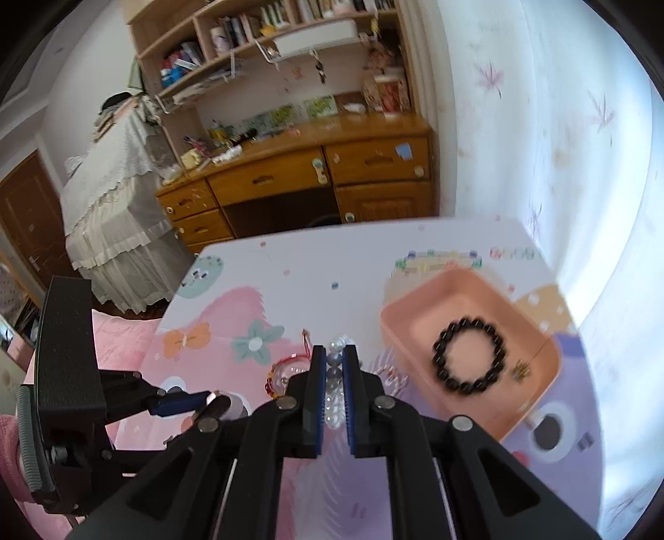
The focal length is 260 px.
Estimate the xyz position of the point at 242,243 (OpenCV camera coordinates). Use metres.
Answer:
(-0.189, -0.089, 0.498)

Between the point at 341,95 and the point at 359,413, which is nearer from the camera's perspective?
the point at 359,413

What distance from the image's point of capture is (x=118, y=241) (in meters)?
1.047

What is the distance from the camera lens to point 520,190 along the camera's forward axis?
34.3 centimetres

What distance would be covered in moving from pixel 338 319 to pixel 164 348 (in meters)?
0.301

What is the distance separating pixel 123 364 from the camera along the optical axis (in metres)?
0.508

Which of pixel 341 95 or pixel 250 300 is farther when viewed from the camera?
pixel 341 95

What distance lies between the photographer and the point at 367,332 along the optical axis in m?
0.296

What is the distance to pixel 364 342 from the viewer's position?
0.948ft

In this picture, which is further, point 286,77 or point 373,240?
point 286,77

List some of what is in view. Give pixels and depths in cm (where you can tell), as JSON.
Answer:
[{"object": "black bead bracelet", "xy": [469, 357]}, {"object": "small gold charm", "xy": [521, 370], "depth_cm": 19.8}, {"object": "pink box", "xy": [419, 328], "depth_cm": 27.9}, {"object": "white curtain", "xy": [540, 125]}, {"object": "pearl bracelet", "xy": [334, 382]}]

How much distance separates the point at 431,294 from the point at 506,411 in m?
0.160

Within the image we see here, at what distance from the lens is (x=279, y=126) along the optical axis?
1126 millimetres

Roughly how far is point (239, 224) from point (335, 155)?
56.6 cm

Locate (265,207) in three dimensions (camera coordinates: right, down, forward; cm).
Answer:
(-34.4, -40.0, 122.1)

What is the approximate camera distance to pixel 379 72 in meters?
0.804

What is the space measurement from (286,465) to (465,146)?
1.810 ft

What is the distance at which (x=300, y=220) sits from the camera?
1.321 meters
